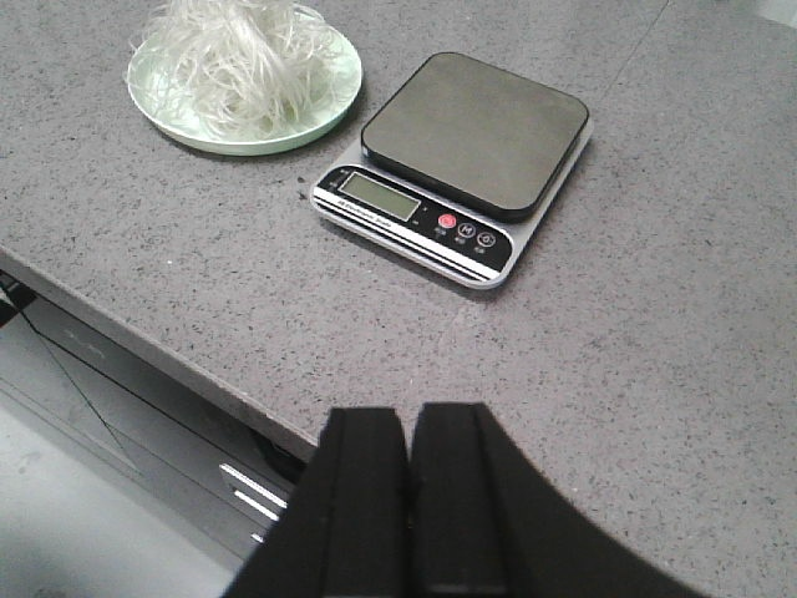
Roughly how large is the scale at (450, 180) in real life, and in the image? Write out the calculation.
Physical span ≈ 14.1 cm
Edges: (376, 114), (544, 212)
Span in the image = sqrt((544 - 376)^2 + (212 - 114)^2) = 194 px
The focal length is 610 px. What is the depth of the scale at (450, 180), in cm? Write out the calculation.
Distance from the camera = focal length * physical span / span in the image = 610 * 14.1 / 194 = 44.3 cm
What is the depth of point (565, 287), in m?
0.414
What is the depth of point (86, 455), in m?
1.137
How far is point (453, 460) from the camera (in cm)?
9.6
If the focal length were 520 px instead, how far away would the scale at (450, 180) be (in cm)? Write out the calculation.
Distance from the camera = focal length * physical span / span in the image = 520 * 14.1 / 194 = 37.8 cm
